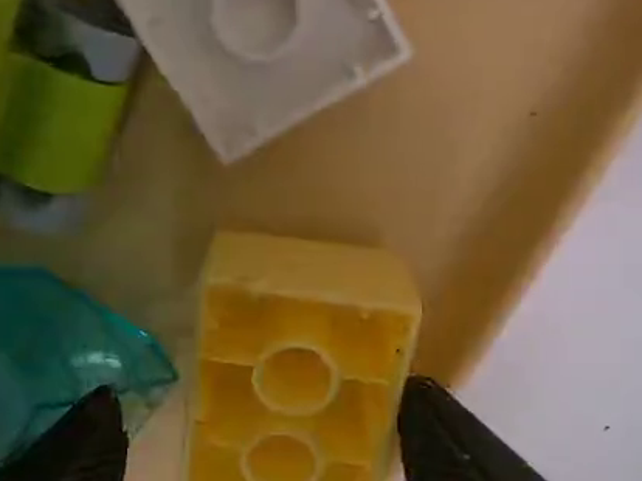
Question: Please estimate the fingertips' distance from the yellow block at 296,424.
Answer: Distance is 5 mm.

